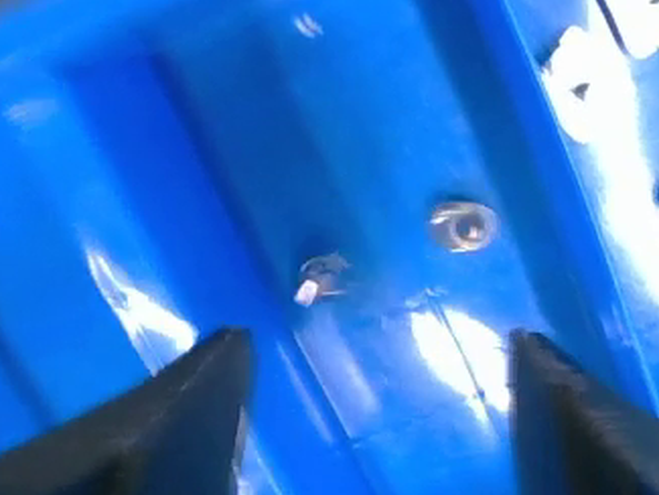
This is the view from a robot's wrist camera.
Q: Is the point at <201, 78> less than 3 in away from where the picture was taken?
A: No
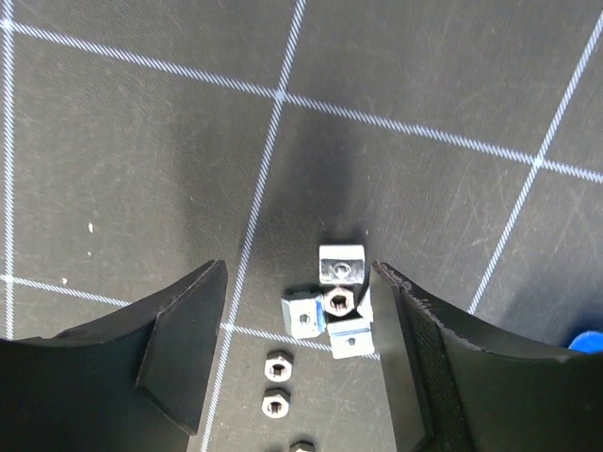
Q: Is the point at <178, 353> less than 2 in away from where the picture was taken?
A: No
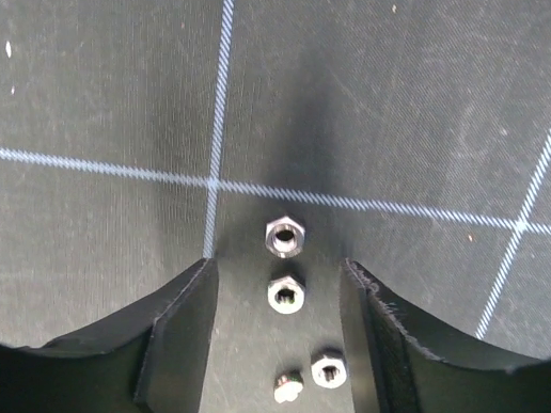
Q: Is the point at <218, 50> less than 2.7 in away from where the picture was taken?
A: No
